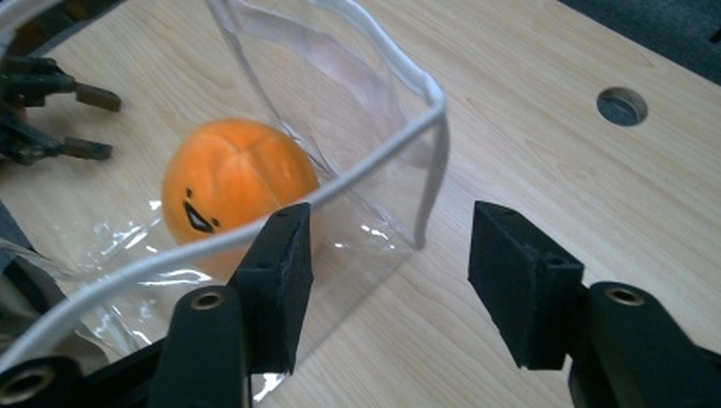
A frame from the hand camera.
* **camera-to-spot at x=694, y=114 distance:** 0.369 m.
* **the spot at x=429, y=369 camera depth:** 0.298 m.
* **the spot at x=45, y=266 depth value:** 0.350 m.
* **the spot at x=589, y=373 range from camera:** 0.067 m.
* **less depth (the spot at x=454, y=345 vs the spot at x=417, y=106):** The spot at x=454, y=345.
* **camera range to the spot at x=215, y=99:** 0.412 m.
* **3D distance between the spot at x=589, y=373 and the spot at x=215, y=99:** 0.427 m.
